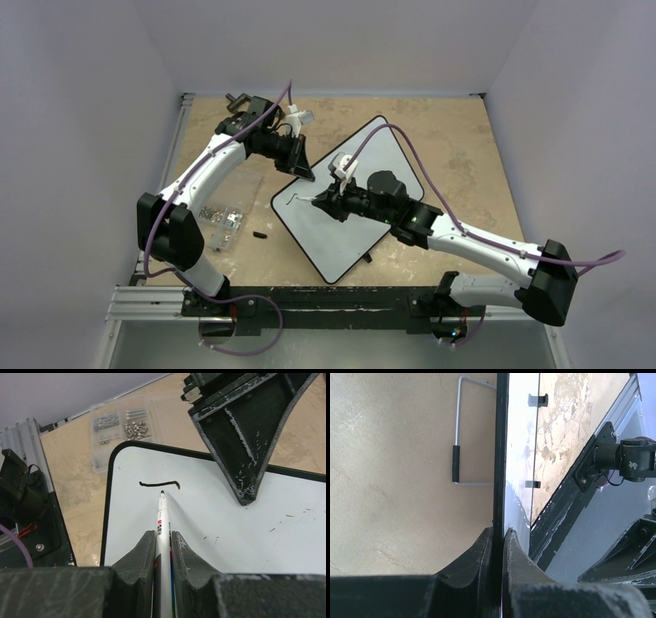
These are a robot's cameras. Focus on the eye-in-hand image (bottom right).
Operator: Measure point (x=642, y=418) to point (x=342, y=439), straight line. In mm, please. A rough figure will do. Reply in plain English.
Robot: roughly 804 millimetres
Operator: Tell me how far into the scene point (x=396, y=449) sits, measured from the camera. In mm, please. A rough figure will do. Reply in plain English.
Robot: It's 281 millimetres away.
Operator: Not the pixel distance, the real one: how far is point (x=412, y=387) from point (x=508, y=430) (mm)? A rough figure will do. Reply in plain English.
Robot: They're about 226 millimetres apart.
